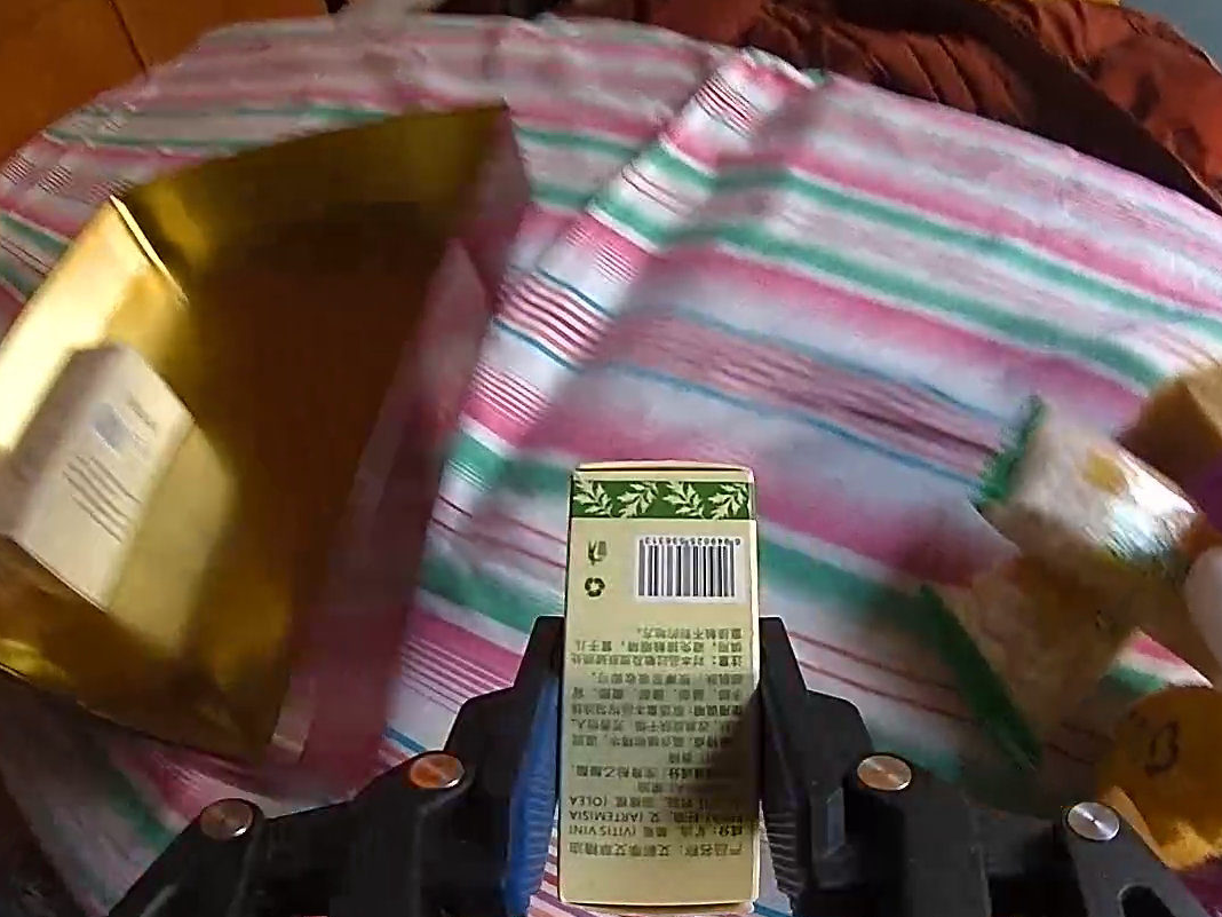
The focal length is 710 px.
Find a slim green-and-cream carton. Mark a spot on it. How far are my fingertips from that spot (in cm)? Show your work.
Where the fingertips would meet: at (660, 649), depth ≈ 12.9 cm
Slim green-and-cream carton: at (660, 682), depth ≈ 10.0 cm
Forward = object depth - fingertip depth = 10.0 - 12.9 = -2.9 cm
Right of the fingertips ≈ 0.0 cm
Down from the fingertips ≈ -0.3 cm
Straight-line distance = √(forward² + right² + down²) = √((-2.9)² + 0.0² + (-0.3)²) = 2.9 cm
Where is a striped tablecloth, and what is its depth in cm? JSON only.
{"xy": [887, 293], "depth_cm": 26.7}
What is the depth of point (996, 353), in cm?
24.8
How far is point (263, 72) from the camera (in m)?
0.500
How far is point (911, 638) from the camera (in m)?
0.193
